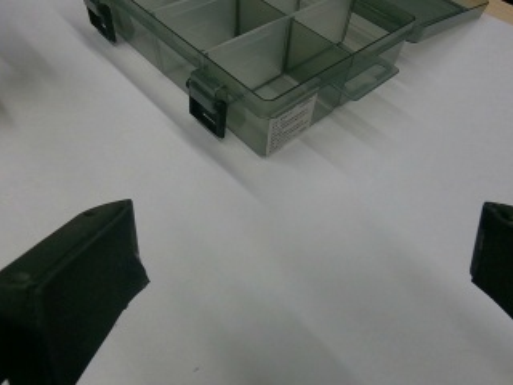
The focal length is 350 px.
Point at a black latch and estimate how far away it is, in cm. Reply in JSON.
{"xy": [209, 106], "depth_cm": 18.0}
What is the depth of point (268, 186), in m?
0.183
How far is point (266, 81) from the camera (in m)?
0.228
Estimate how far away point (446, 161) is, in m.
0.205
